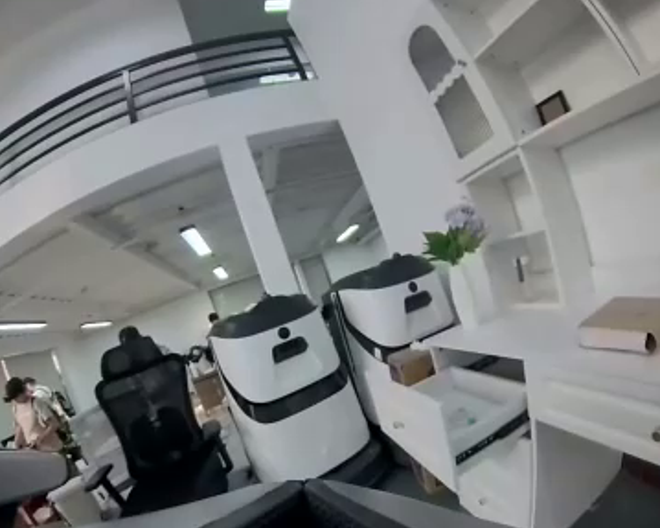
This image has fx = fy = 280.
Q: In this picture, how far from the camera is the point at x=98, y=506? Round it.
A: Approx. 1.1 m.
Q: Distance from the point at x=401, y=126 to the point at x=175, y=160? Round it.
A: Approx. 1.6 m.
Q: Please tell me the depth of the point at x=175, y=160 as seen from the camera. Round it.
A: Approx. 1.9 m.
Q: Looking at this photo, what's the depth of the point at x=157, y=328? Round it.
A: Approx. 3.8 m.
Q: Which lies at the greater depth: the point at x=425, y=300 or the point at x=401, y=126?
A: The point at x=401, y=126.
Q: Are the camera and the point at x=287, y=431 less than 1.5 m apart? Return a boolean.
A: True
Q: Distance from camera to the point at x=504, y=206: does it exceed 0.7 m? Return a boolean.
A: True
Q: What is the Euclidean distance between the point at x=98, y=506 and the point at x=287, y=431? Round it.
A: Approx. 1.8 m.
